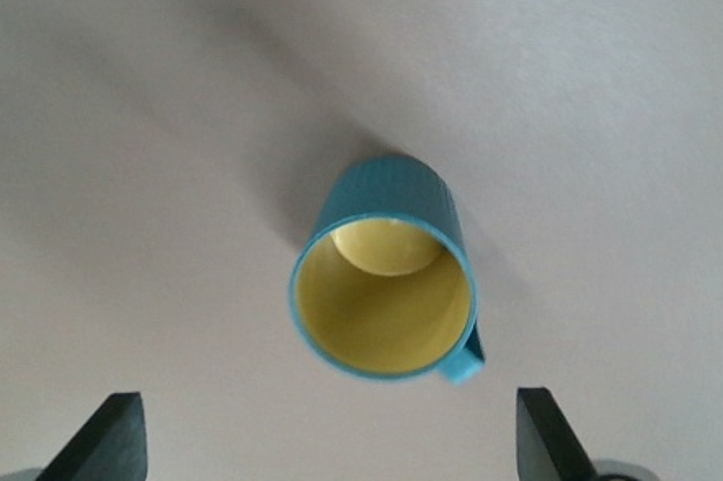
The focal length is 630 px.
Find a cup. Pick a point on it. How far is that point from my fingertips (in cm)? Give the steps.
Where the fingertips would meet: pixel (331, 400), depth ≈ 16.4 cm
Cup: pixel (381, 286), depth ≈ 35.3 cm
Ahead = object depth − fingertip depth = 35.3 − 16.4 = 18.9 cm
Right of the fingertips ≈ 1.5 cm
Down from the fingertips ≈ 0.5 cm
Distance = √(ahead² + right² + down²) = √(18.9² + 1.5² + 0.5²) = 19.0 cm
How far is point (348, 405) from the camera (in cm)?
39.7
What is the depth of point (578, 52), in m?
0.321
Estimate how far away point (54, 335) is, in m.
0.397
